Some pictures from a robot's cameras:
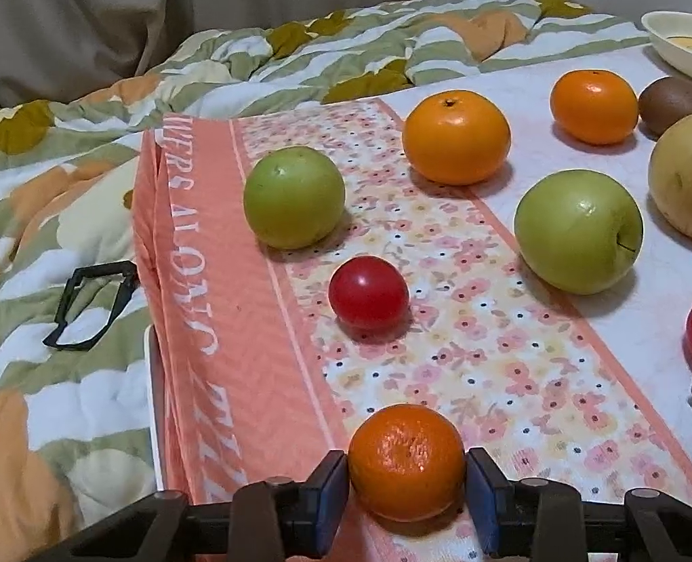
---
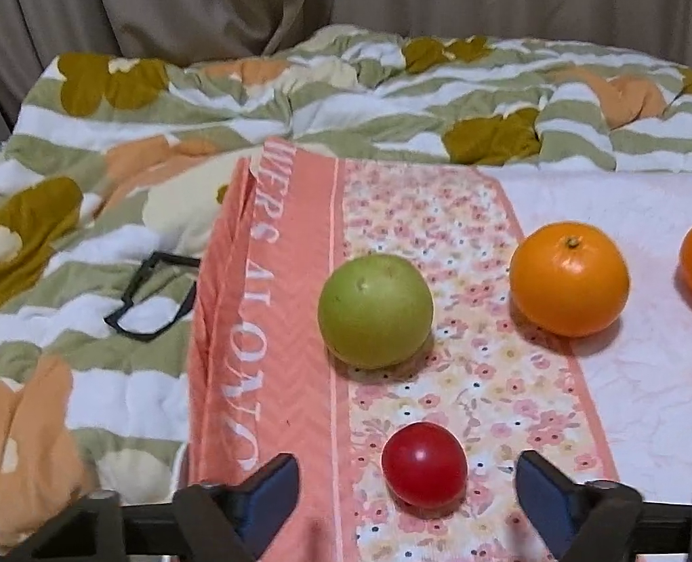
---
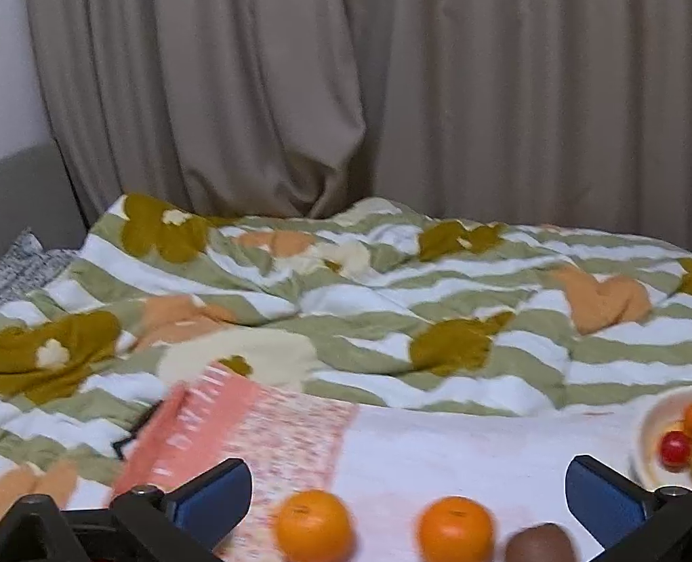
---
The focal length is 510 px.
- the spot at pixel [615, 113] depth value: 125.3 cm
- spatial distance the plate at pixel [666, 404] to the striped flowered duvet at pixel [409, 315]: 58.2 cm
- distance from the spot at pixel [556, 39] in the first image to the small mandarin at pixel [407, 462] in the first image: 102.7 cm
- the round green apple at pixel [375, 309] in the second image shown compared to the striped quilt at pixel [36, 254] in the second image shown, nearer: the round green apple
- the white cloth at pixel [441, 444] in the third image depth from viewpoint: 42.7 cm
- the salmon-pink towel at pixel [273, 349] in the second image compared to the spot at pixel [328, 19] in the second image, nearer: the salmon-pink towel at pixel [273, 349] in the second image
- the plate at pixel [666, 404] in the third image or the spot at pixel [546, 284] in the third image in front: the plate at pixel [666, 404] in the third image
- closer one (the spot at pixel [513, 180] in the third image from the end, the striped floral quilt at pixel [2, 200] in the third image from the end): the spot at pixel [513, 180] in the third image from the end
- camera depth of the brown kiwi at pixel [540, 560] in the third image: 27.2 cm
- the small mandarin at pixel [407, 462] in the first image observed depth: 13.4 cm
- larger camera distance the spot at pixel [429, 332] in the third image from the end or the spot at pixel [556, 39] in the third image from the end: the spot at pixel [556, 39] in the third image from the end
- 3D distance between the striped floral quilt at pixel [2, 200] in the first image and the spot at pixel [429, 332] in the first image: 84.9 cm
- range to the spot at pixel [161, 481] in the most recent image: 41.2 cm
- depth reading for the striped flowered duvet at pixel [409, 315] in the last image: 94.4 cm
